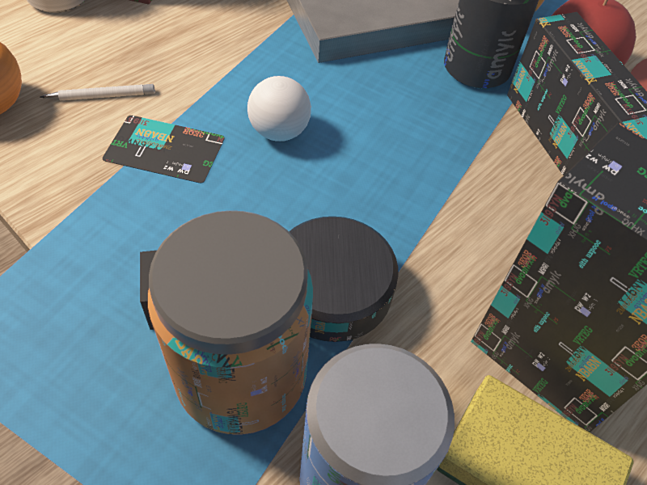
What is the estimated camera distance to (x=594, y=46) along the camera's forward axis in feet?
1.641

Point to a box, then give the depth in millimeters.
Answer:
(581, 288), 332 millimeters

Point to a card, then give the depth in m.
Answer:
(164, 149), 0.523 m

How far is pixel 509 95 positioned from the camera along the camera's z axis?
1.906 ft

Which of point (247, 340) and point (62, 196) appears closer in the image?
point (247, 340)

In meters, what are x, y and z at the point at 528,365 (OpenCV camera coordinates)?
(0.130, 0.078, 0.406)

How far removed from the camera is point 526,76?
0.549 meters

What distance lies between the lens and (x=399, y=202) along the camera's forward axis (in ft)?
1.660

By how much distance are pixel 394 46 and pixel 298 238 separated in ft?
0.873

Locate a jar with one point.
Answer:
[233, 318]

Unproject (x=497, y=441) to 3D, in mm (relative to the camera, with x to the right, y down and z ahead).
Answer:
(101, 115, 372)

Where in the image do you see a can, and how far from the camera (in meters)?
(375,419), 0.279 meters

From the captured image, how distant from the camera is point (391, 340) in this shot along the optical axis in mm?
437

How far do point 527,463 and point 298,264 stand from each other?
0.585 ft

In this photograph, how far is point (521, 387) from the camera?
16.63 inches

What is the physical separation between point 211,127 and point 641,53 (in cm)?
42.8

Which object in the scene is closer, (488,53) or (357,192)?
(357,192)

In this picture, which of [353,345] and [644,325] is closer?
[644,325]

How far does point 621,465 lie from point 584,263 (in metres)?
0.133

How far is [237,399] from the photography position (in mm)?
342

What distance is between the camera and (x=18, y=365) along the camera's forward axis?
16.17 inches
